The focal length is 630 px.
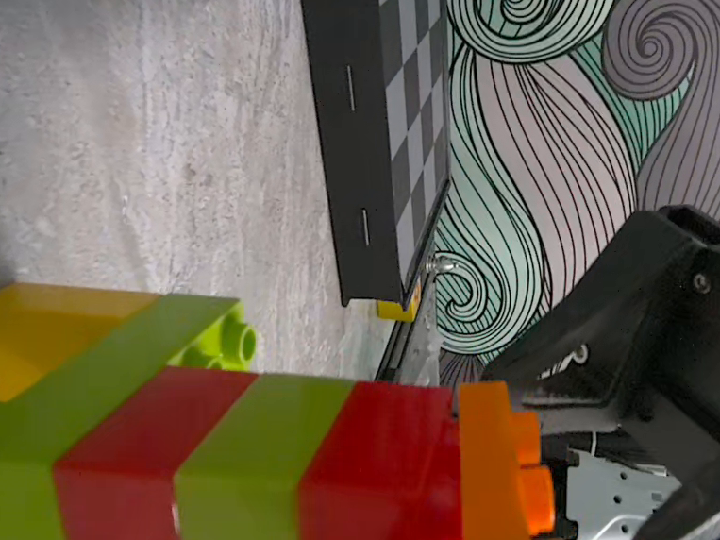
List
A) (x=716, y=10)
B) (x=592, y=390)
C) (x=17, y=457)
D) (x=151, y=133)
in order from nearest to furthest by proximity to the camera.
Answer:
(x=17, y=457)
(x=592, y=390)
(x=151, y=133)
(x=716, y=10)

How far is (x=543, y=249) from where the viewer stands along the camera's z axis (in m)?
0.696

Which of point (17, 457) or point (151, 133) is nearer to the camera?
point (17, 457)

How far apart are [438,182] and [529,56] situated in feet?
0.591

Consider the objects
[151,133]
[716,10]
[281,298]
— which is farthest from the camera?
[716,10]

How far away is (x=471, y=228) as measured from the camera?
2.310 ft

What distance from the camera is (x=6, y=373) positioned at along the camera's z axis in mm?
168

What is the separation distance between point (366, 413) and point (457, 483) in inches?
0.88

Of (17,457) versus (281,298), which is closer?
(17,457)

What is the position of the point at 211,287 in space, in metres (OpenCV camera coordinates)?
(-0.052, 0.006, 0.268)

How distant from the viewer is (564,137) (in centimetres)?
61.9

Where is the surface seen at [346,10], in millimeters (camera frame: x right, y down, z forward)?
(-4, -120, 324)

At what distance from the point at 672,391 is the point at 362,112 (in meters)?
0.223

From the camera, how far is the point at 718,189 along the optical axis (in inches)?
23.67

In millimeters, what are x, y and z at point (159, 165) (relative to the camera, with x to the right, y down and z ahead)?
(-61, -32, 231)

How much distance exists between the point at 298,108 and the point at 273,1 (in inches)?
1.98

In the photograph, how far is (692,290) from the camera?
174 millimetres

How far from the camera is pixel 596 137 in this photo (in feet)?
1.999

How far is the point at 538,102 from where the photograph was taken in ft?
1.992

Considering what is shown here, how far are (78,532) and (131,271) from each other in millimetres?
118

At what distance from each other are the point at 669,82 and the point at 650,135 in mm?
54

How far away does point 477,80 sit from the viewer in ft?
2.005

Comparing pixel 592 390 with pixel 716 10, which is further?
pixel 716 10
